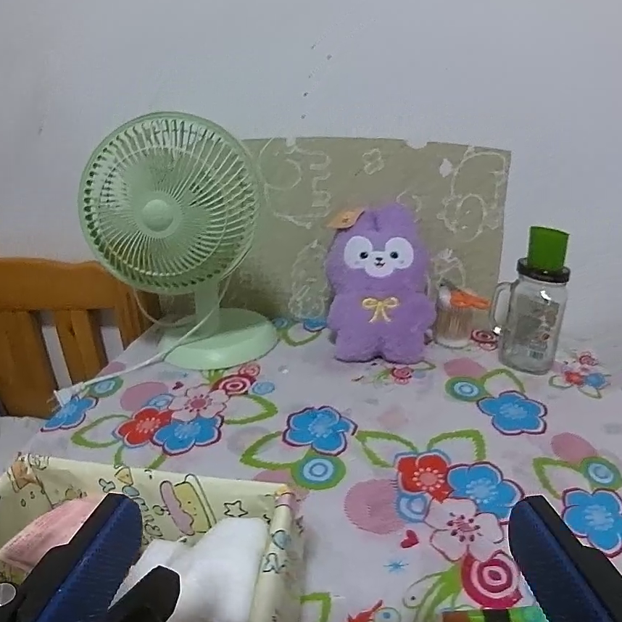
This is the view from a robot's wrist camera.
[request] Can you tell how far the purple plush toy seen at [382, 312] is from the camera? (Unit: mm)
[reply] 555 millimeters
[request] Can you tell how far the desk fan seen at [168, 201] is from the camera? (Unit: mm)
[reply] 425 millimeters
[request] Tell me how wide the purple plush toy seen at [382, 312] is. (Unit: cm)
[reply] 12.5 centimeters
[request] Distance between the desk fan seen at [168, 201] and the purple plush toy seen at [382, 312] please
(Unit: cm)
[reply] 28.9 centimeters
